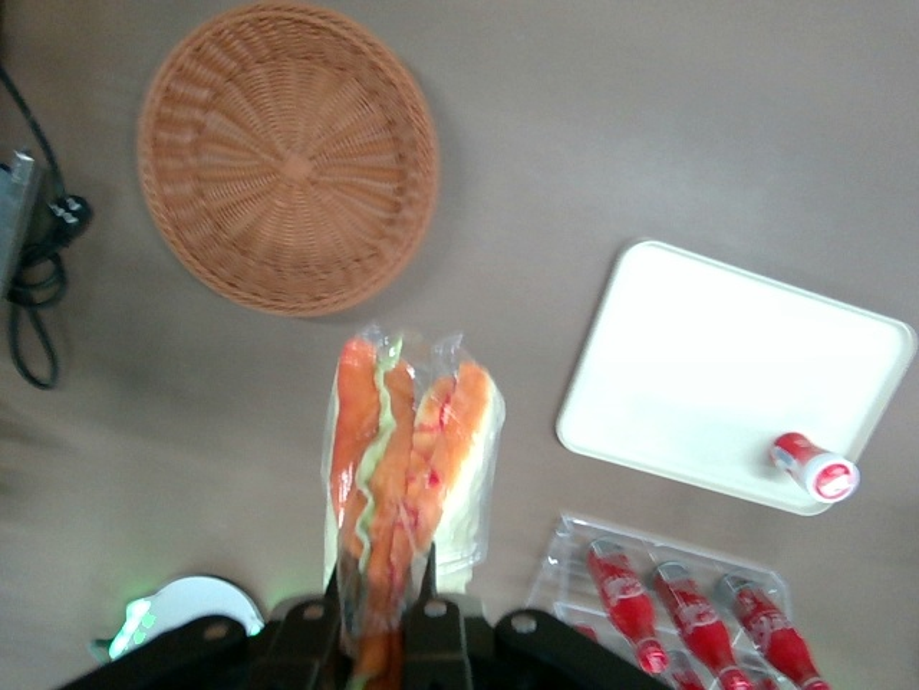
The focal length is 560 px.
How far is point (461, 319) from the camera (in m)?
0.642
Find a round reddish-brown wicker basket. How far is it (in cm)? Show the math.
Position in the image: (289, 143)
Opposite edges: (140, 158), (437, 158)
Span in pixels = 437 - 140 = 297 px
Real span ≈ 29.3 cm
Depth = focal length · real span / span in pixels = 560 · 29.3 / 297 = 55.2 cm
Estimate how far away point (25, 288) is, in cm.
60.7
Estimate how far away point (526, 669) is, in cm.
10.0
